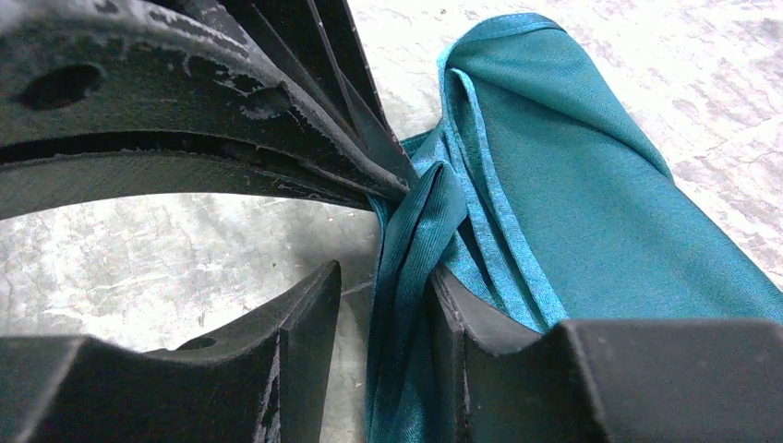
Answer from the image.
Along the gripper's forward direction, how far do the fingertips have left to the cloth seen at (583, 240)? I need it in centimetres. 1.2
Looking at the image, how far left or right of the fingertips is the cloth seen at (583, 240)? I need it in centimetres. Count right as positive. 7.7
